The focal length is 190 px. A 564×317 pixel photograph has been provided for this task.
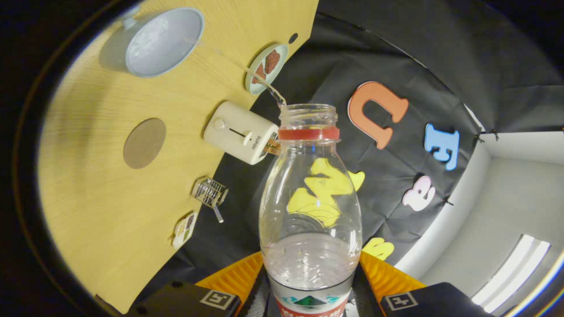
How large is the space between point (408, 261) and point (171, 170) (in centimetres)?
181.1

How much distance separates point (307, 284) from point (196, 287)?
59mm

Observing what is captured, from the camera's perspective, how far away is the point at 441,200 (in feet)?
3.109

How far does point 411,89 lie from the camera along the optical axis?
0.770 metres

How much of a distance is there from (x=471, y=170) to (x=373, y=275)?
1.792m

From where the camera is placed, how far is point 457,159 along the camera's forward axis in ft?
2.906

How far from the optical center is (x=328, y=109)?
0.296 feet

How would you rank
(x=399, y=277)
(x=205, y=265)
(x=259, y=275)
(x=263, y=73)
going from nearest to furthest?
1. (x=399, y=277)
2. (x=259, y=275)
3. (x=263, y=73)
4. (x=205, y=265)

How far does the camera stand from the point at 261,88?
600 millimetres

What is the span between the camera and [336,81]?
77.0 centimetres

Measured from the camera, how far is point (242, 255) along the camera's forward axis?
2.959 ft

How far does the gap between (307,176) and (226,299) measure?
77 mm

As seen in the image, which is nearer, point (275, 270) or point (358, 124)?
point (275, 270)

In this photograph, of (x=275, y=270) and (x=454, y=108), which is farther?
(x=454, y=108)

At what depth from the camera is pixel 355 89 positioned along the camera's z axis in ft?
2.558

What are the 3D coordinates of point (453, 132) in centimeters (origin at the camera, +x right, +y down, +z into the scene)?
(109.0, -24.4, 84.2)

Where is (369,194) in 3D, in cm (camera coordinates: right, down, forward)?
(45.8, 21.1, 89.4)

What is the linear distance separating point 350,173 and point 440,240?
4.580 feet

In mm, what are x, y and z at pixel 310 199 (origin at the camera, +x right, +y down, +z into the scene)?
(13, 21, 83)

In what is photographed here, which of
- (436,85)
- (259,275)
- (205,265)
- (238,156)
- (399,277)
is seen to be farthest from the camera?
(205,265)

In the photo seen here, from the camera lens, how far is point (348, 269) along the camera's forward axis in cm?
8.0

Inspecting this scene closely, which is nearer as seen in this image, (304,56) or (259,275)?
(259,275)

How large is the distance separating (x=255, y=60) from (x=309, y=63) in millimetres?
425
